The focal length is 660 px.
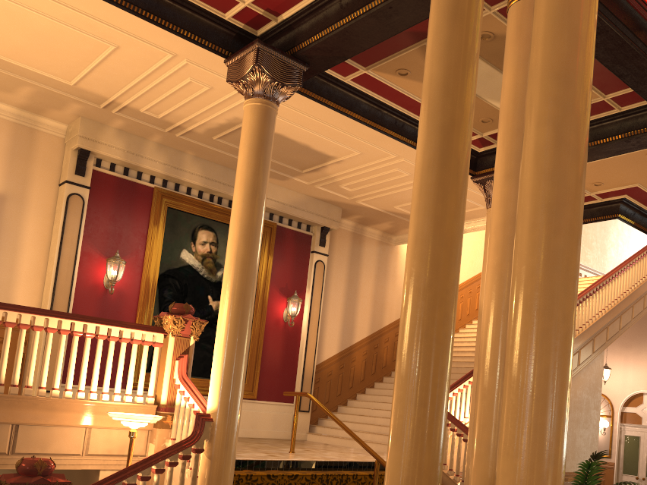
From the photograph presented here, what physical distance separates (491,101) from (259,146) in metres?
3.13

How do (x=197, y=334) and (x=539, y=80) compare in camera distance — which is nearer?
(x=539, y=80)

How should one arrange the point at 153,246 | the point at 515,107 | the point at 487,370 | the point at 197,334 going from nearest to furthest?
1. the point at 487,370
2. the point at 515,107
3. the point at 197,334
4. the point at 153,246

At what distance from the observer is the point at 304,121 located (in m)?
10.0

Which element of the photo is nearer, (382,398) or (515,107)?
(515,107)

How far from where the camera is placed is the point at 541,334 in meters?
3.27

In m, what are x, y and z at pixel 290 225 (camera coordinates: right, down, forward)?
(-0.65, -0.31, 13.50)

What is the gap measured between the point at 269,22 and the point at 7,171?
539cm

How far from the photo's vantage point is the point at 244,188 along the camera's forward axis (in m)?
7.07

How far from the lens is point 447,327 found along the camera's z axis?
156 inches

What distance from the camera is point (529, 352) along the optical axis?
10.7 feet

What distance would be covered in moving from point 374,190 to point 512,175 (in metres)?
7.87

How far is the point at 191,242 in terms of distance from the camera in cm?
1204

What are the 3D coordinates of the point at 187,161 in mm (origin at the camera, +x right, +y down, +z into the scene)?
(-2326, -1346, 11784)

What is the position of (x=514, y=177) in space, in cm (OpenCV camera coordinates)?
(135, -45, 471)

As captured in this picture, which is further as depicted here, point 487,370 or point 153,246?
point 153,246

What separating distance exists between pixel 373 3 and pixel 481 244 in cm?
1208

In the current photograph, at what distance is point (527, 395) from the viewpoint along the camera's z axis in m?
3.22

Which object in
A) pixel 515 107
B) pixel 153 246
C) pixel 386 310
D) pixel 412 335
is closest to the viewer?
pixel 412 335

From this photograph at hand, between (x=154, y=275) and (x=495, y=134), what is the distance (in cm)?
601

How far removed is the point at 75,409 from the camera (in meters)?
6.91

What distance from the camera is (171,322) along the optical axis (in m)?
7.59

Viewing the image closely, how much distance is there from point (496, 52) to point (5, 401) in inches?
243
